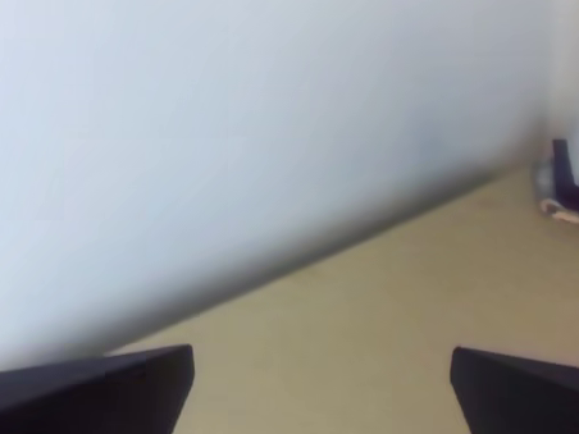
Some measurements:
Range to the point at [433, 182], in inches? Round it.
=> About 35 inches
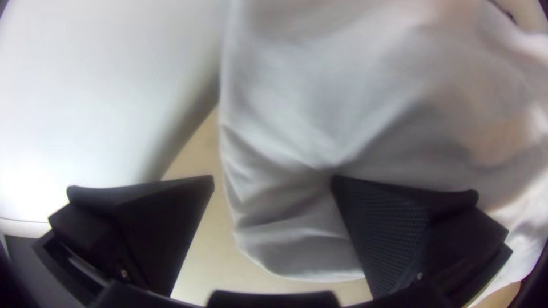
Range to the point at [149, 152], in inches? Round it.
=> About 22 inches
